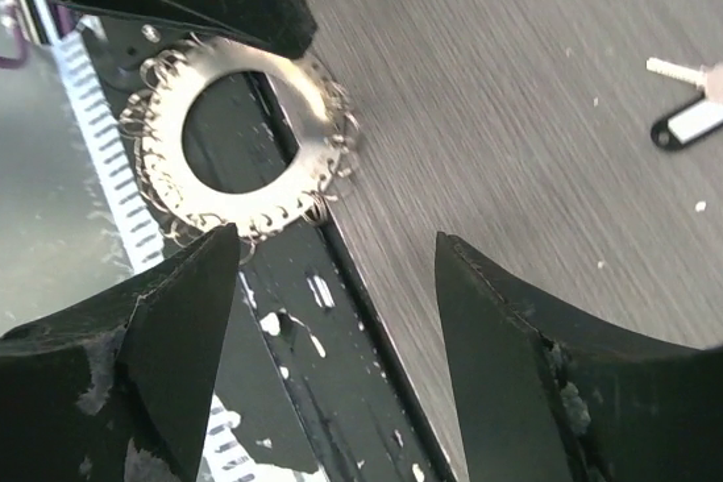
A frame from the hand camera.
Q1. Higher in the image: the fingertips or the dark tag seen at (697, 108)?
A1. the dark tag seen at (697, 108)

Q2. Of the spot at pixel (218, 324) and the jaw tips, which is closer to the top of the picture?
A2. the jaw tips

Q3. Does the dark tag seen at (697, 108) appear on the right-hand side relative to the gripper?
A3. yes

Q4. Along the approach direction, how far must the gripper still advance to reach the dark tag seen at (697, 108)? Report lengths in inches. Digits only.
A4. 5.3

